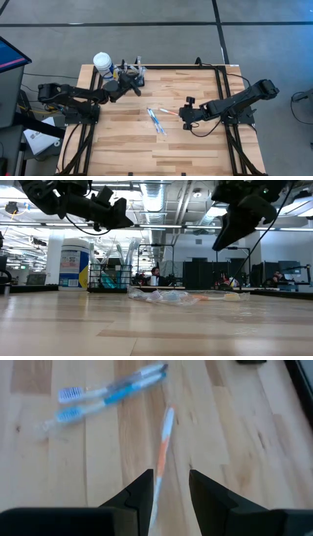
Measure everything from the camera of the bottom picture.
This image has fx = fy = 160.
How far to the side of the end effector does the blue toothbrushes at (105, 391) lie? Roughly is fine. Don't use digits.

Left by nine centimetres.

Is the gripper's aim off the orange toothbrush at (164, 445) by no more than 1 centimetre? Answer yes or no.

No.

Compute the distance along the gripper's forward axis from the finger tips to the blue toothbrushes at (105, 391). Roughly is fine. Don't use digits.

Fifteen centimetres.

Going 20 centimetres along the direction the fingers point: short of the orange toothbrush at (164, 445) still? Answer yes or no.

No.

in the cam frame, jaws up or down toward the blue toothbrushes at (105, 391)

Up.

